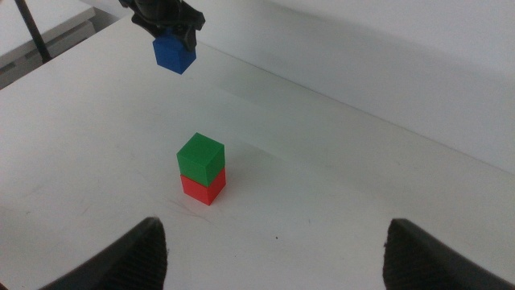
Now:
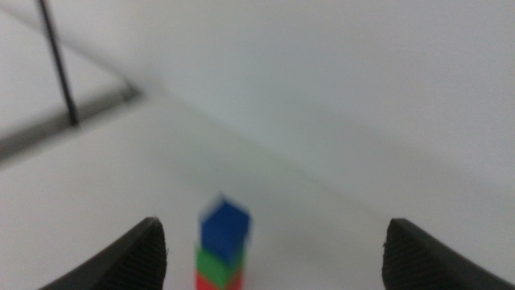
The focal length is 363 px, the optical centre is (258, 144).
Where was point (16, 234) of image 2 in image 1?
[15, 168]
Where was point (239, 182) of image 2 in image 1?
[220, 95]
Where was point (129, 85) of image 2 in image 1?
[96, 11]
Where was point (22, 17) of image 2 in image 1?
out of view
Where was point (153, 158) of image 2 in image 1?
[132, 81]
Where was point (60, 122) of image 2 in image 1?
[32, 56]
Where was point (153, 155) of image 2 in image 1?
[132, 79]
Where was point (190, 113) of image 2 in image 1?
hidden
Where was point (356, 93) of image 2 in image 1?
out of view
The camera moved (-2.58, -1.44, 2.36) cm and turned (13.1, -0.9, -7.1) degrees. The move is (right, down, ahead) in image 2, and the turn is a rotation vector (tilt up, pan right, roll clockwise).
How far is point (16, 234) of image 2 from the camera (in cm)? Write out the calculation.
Same point in image 1: (15, 168)
Lens distortion: small
Without the rotation = (15, 168) rotated by (-13.1, 0.9, 7.1) degrees = (9, 222)
Shift in y = 222 − 234 = -12 px
Pixels from centre = 222 − 144 = 78 px
Depth = (focal length × move down − pixels from centre × move ahead) ÷ shift = (363 × (-1.44) − 78 × 2.36) ÷ (-12) = (-522.72 − 184.08) ÷ (-12) = -706.8 ÷ (-12) = 58.9 cm
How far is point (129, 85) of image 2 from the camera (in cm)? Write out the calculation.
Same point in image 1: (96, 11)
Lens distortion: small
Without the rotation = (96, 11) rotated by (-13.1, 0.9, 7.1) degrees = (124, 83)
Shift in x = 124 − 129 = -5 px, too small to triangulate
Depth ≈ 100.2 cm
